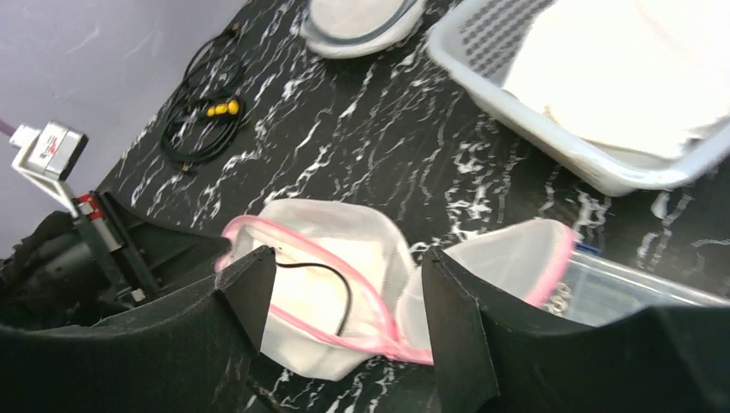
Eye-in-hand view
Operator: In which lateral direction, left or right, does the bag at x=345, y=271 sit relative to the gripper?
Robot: left
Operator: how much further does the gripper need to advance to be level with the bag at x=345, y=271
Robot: 10.3 cm
